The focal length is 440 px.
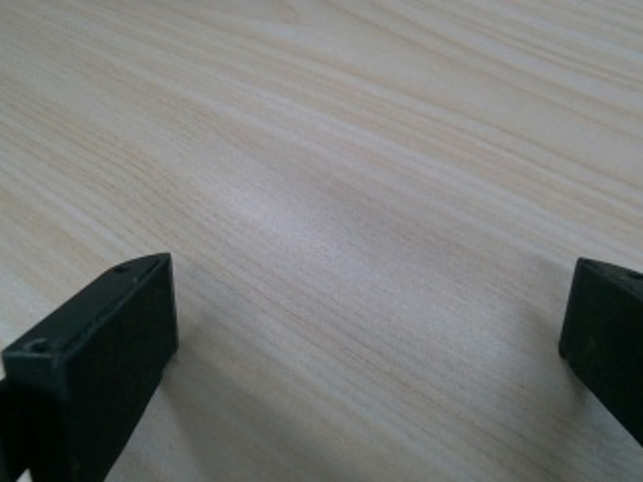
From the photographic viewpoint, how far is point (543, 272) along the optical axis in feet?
0.357

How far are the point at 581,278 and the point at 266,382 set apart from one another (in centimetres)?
6.8

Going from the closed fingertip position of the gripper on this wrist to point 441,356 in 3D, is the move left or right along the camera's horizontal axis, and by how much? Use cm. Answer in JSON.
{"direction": "right", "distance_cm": 1.8}

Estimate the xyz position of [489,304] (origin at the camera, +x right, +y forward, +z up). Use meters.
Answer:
(0.041, 0.105, -0.015)

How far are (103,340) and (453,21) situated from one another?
0.490 feet

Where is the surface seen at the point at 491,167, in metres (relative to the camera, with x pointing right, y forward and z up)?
(0.048, 0.123, 0.021)

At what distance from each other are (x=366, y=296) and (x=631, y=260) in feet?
0.225

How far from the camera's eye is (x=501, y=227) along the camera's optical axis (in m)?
0.115

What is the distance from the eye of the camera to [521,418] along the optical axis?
94 millimetres

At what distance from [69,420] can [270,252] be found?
0.064 m

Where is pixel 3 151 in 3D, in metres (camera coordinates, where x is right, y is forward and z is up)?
(-0.094, 0.129, 0.027)

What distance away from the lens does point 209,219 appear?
11.7 cm

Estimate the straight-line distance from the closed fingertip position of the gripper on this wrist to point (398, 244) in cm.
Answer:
1.2

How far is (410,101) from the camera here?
0.135 meters

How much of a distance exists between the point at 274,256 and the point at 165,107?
63mm

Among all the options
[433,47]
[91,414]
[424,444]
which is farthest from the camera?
[433,47]

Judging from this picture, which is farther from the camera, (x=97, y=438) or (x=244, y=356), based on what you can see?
(x=244, y=356)

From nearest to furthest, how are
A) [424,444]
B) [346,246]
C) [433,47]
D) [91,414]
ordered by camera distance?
[91,414] → [424,444] → [346,246] → [433,47]

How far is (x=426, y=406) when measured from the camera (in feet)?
0.312

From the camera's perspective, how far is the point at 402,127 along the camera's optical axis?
0.427 feet

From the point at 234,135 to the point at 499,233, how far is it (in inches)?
3.15

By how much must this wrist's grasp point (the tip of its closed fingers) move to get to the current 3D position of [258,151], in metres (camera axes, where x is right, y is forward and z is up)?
(-0.028, 0.015, 0.032)

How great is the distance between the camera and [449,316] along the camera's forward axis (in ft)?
0.342

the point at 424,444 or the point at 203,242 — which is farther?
the point at 203,242

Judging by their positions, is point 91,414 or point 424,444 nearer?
point 91,414

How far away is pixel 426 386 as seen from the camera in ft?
0.319

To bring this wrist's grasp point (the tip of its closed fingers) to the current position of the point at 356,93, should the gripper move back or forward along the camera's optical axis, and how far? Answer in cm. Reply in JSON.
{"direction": "forward", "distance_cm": 2.5}
